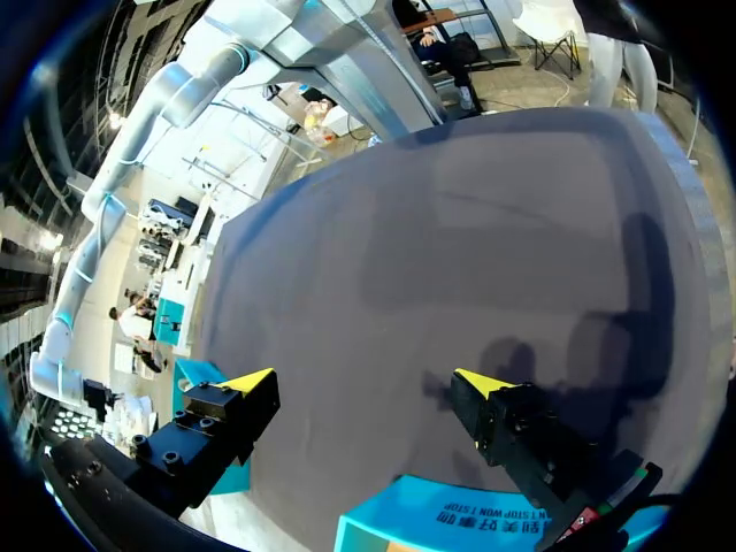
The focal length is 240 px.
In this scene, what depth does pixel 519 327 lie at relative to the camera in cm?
25.4

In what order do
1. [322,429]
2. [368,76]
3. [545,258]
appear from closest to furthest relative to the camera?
1. [545,258]
2. [322,429]
3. [368,76]

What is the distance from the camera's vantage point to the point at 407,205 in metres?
0.414

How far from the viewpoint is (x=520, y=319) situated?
0.256 m

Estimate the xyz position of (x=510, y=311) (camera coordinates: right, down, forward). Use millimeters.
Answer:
(182, 37, 268)

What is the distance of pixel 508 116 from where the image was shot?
13.34 inches

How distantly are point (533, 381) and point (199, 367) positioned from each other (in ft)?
2.753

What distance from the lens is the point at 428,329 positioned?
0.325 m

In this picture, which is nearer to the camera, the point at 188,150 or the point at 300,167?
the point at 300,167

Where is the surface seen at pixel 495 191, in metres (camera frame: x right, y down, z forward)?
(0.202, -0.141, 0.324)

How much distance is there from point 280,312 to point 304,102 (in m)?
2.787

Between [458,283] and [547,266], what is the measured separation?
5.15 inches

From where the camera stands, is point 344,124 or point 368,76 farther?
point 344,124

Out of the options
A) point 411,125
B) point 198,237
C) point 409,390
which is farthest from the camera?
point 198,237

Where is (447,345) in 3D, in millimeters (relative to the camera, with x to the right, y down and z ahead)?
(108, 85, 301)

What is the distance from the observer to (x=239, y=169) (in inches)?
144.67

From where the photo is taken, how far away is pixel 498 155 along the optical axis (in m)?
0.335

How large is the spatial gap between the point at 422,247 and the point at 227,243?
89.7 centimetres

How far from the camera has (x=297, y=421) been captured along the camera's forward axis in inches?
15.86

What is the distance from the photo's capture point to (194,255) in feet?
4.848

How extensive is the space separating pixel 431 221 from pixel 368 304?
0.559 feet

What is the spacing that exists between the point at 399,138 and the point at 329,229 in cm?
27.0

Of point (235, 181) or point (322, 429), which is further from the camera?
point (235, 181)
